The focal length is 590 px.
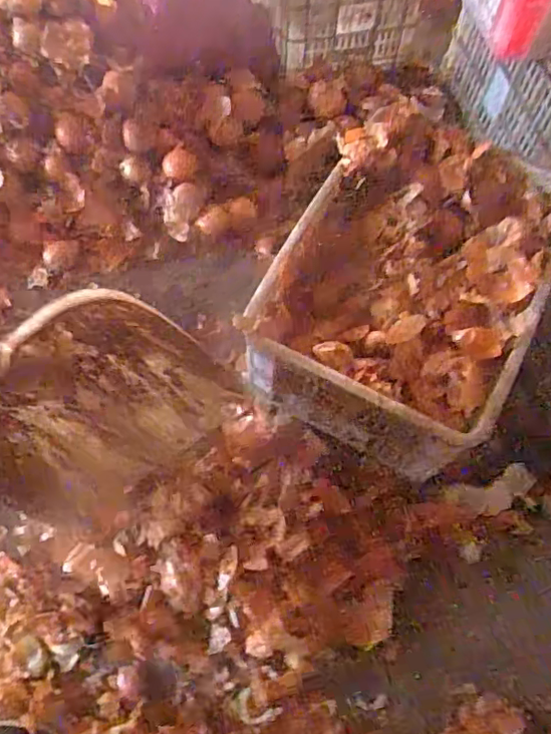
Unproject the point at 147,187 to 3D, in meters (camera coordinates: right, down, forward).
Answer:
(-0.251, -0.353, 1.148)

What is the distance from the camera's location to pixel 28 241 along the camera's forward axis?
1120 millimetres

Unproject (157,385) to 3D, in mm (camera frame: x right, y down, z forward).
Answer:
(-167, 26, 839)

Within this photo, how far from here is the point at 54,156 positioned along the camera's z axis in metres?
1.10

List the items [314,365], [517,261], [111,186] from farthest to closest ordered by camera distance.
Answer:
[111,186] → [517,261] → [314,365]

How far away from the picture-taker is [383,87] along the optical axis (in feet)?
4.52

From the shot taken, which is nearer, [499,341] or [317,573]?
[499,341]

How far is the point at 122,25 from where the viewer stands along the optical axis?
3.669 ft

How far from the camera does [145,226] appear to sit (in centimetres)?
114.9

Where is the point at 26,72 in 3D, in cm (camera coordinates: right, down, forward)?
(-44.9, -53.2, 105.4)

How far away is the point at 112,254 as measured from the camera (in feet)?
3.77

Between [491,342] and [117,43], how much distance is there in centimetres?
89.1

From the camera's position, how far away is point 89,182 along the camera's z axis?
3.698ft

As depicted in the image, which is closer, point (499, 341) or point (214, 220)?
point (499, 341)

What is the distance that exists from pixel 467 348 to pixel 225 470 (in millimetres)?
407

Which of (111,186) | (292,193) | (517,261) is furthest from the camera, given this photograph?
(292,193)

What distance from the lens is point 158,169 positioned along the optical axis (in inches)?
45.85

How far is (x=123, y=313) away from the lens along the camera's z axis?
29.50 inches

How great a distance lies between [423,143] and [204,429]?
57.2 cm

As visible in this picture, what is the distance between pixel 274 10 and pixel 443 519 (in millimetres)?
1156

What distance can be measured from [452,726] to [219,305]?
0.80 metres

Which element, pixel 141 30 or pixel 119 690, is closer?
pixel 119 690

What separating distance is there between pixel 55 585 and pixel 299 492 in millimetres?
390
